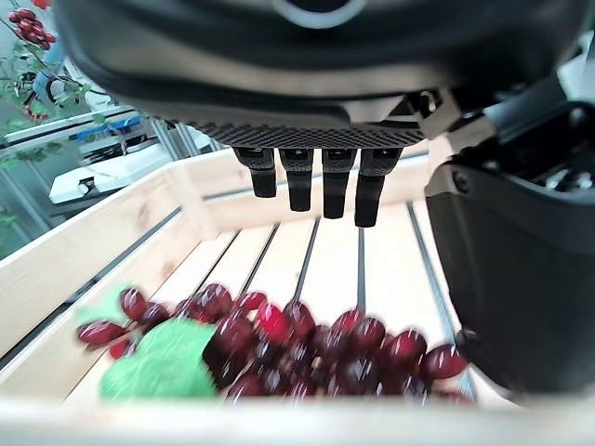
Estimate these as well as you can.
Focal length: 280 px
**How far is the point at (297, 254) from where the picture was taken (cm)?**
Around 35.1 cm.

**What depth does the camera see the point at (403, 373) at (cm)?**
Looks like 17.1 cm.

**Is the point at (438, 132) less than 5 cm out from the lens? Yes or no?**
no

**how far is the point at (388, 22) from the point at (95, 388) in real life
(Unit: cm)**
Roughly 34.3 cm.

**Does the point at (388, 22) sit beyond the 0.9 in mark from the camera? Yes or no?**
yes

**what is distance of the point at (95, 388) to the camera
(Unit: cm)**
About 25.2 cm from the camera.

